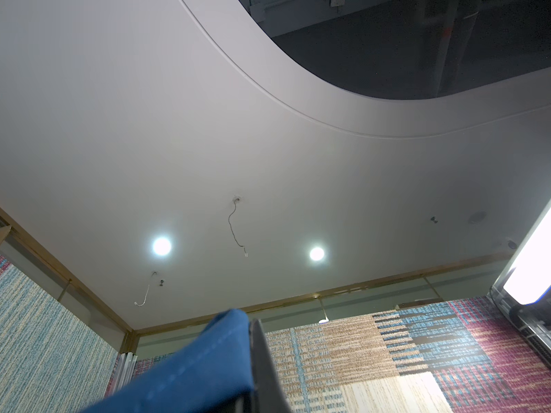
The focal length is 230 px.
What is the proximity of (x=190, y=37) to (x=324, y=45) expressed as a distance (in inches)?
37.63

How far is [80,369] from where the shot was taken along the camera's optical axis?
0.500 meters

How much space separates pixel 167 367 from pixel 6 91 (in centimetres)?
187.7

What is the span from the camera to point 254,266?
2.228m

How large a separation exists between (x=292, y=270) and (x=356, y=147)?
1249 mm

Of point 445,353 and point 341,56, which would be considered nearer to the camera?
point 445,353

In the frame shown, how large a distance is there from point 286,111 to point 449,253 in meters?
2.215

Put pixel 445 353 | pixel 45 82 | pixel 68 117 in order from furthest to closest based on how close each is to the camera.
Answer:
pixel 68 117 → pixel 45 82 → pixel 445 353

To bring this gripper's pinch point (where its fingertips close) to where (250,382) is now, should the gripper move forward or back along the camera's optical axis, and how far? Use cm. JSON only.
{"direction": "back", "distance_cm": 2.9}

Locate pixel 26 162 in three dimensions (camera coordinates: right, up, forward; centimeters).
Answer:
(-161.8, 26.6, 130.7)

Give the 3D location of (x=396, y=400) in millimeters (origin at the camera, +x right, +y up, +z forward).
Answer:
(249, -379, 534)

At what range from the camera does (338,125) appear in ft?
5.088

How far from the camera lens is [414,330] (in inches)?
24.64

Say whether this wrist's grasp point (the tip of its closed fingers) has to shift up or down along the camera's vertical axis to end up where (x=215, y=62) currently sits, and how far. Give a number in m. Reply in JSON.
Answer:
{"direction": "up", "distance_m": 0.783}

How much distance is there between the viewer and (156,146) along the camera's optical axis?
55.32 inches

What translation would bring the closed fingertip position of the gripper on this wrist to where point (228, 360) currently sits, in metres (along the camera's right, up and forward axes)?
(-0.003, 0.001, -0.019)

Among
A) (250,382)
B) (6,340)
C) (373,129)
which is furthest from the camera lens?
(373,129)

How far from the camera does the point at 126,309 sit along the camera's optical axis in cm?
232.6

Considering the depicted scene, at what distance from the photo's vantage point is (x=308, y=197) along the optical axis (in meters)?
1.848

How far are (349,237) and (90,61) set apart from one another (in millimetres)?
2184

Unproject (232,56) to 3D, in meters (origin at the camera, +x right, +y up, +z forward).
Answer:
(-0.235, 0.759, 1.213)

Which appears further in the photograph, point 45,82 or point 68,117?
point 68,117

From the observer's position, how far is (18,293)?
0.388 metres

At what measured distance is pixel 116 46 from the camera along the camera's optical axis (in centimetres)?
107.8

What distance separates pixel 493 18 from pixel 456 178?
1.018 meters

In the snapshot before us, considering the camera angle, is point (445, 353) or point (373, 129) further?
point (373, 129)

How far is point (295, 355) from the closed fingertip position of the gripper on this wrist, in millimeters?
597
